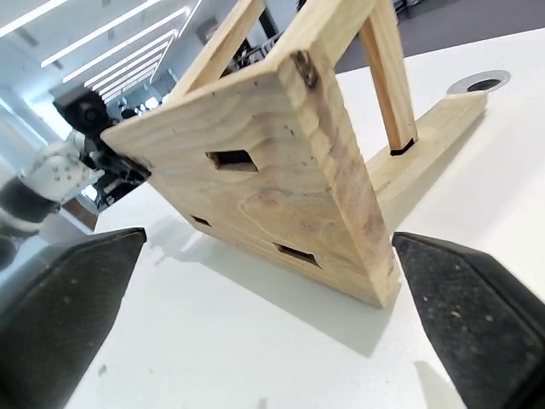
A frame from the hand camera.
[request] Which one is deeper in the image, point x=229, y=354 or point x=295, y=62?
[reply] Point x=229, y=354
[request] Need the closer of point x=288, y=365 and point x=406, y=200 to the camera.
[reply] Point x=288, y=365
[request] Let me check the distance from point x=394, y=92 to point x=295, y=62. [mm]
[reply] 150 mm
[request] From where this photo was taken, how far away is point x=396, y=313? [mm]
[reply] 147 mm
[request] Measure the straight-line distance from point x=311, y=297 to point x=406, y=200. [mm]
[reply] 109 mm
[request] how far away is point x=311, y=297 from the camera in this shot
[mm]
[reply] 184 mm
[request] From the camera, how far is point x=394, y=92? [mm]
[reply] 196 mm
